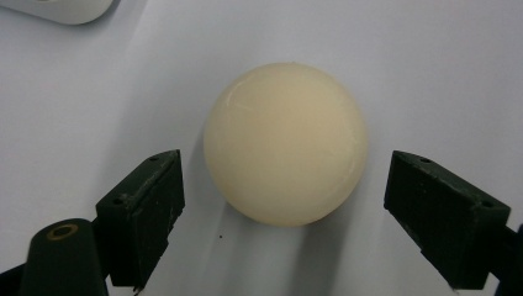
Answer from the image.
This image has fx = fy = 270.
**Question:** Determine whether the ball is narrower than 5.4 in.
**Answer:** Yes

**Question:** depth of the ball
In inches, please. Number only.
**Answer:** 3.9

